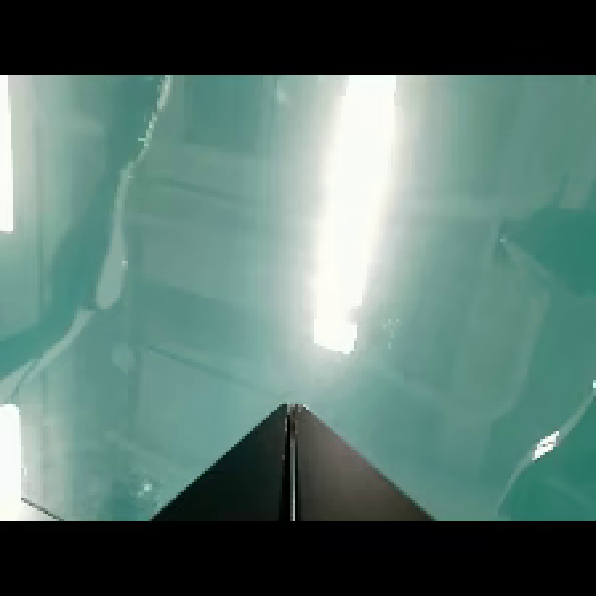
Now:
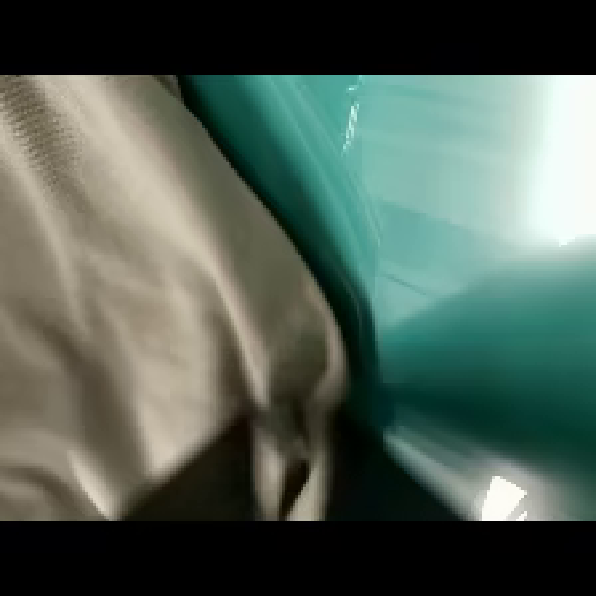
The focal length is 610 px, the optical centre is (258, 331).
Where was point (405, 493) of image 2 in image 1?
on the gripper
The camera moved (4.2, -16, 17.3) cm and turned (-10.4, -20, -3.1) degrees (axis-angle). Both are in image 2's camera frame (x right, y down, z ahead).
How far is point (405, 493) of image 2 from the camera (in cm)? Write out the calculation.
Same point in image 1: it moves with the camera, so can't triangulate
Depth by eye ≈ 11.3 cm
